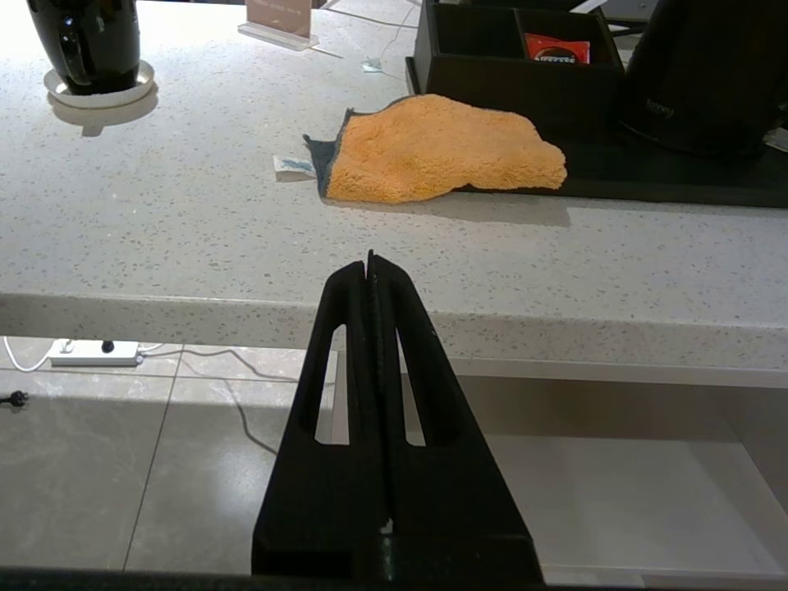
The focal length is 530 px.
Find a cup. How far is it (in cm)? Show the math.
Pixel: (86, 27)
Edges: (44, 47), (139, 47)
Size in the image = 139 - 44 = 95 px
Real size ≈ 7.8 cm
Distance = focal length * real size / size in the image = 530 * 7.8 / 95 = 43.5 cm
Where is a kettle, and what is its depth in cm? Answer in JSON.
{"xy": [728, 54], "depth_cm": 40.1}
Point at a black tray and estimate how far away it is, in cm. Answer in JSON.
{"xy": [619, 167], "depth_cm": 41.2}
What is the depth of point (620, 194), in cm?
38.8
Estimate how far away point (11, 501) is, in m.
1.17
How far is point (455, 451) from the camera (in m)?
0.08
